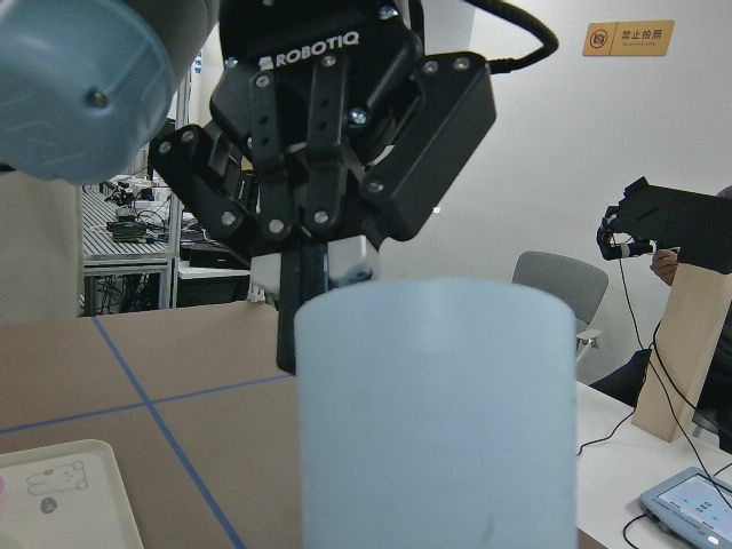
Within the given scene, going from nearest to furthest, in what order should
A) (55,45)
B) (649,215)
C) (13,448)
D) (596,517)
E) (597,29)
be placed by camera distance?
(55,45) → (13,448) → (596,517) → (649,215) → (597,29)

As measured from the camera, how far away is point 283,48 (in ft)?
0.642

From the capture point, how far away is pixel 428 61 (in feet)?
0.570

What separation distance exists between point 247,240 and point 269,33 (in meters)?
0.084

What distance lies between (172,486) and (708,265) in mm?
1089

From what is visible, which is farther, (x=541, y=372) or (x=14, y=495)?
(x=14, y=495)

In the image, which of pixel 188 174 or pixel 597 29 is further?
pixel 597 29

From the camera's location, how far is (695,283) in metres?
1.133

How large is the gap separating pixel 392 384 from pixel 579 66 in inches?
115.84

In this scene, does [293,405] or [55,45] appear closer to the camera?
[55,45]

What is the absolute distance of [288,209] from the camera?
16.5cm

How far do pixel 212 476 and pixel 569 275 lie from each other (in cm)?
214.4

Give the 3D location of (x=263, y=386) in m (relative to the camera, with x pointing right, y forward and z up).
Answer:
(-0.188, 0.961, -0.206)

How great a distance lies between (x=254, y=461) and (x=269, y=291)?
0.650 meters

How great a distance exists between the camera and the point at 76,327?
1.088 metres

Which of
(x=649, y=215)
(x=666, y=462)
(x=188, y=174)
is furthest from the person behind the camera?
(x=649, y=215)

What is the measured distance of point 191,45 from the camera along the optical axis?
19.2 cm

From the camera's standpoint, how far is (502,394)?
0.110 meters

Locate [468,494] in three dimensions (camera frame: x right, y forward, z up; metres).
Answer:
(0.020, 0.105, -0.044)

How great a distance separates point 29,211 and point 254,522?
129.5 centimetres

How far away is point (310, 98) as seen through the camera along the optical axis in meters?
0.179

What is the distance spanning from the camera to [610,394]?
1.469m

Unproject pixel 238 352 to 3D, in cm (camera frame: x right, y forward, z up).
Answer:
(-26.4, 108.3, -16.4)
